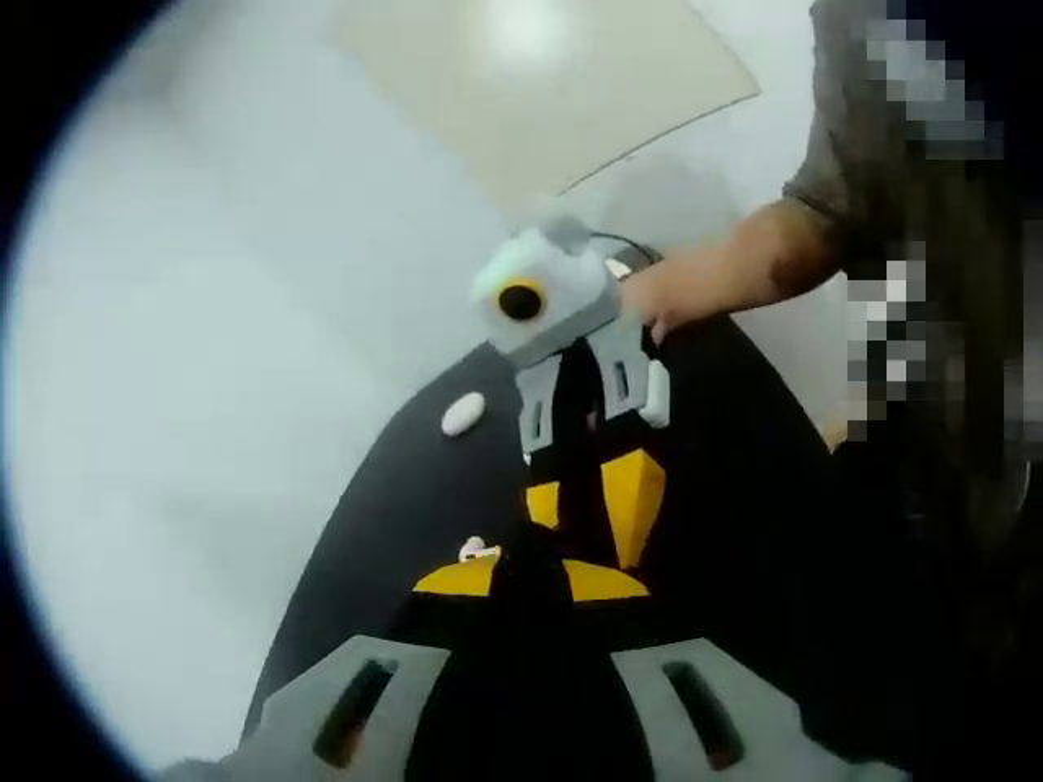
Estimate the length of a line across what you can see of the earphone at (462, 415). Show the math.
Actual size ≈ 6.8 cm
Endpoints: (444, 434), (483, 395)
Size in pixels = √((483 − 444)² + (434 − 395)²) = 55 px
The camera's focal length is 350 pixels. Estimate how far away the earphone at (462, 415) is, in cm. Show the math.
Distance = focal length × actual size / size in pixels = 350 × 6.8 / 55 = 43.3 cm
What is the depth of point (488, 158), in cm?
50.0
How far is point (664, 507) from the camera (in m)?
0.16
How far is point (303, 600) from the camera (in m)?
0.36
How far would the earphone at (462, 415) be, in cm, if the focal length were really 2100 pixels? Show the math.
Distance = focal length × actual size / size in pixels = 2100 × 6.8 / 55 = 259.6 cm
